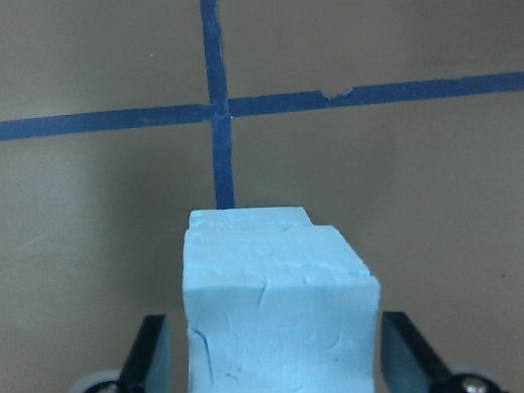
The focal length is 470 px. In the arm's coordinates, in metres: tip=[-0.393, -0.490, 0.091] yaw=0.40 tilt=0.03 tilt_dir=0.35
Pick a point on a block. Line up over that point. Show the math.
Block: pixel (281, 297)
Where the gripper would land: (272, 333)
Offset right in the picture: about 0.001 m
Offset up in the picture: about 0.019 m
Picture right, in the arm's axes = (cos(yaw), sin(yaw)) = (cos(0.40), sin(0.40)) = (0.921, 0.389)
Picture up, in the arm's axes = (-sin(yaw), cos(yaw)) = (-0.389, 0.921)
Move = offset right * picture right + offset up * picture up = 0.001 * (0.921, 0.389) + 0.019 * (-0.389, 0.921) = (-0.006, 0.018) m
Goal = tip + move = (-0.393, -0.490) + (-0.006, 0.018) = (-0.399, -0.472) m
Length of the move = sqrt((-0.006)^2 + 0.018^2) = 0.019 m
Lined up before moving (within 0.02 m)? 0.019 < 0.02, so yes
